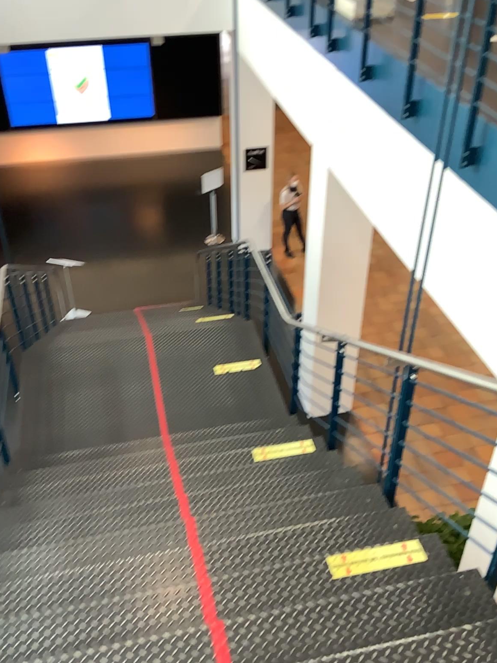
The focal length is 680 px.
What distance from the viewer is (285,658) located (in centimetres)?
221

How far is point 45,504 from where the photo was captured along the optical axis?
3884 millimetres

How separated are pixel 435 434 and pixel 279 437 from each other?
6.30 ft

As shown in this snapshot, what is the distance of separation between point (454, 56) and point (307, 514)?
2178mm

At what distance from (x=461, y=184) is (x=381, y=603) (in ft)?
8.70

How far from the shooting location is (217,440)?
4.90 meters

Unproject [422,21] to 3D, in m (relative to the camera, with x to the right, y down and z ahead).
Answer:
(1.13, -2.01, 4.36)

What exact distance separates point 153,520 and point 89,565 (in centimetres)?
49

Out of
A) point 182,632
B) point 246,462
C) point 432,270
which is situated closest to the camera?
point 182,632

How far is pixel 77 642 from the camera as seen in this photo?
2473mm

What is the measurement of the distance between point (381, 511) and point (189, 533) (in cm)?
119

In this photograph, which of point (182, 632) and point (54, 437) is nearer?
point (182, 632)

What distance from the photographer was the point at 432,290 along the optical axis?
4791 mm

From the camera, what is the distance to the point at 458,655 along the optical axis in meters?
2.15

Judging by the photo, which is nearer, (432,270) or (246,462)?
(246,462)

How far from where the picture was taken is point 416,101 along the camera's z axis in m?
4.63

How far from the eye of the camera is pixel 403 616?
94.4 inches

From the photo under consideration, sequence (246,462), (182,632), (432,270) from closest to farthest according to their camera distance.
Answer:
(182,632), (246,462), (432,270)

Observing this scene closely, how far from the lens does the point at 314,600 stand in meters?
2.55

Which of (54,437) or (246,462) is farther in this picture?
(54,437)

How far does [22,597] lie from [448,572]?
1744mm

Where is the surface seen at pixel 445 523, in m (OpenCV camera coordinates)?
(0.83, 0.81, 2.89)

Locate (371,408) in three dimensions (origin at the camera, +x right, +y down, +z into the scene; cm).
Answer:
(74, 46, 408)
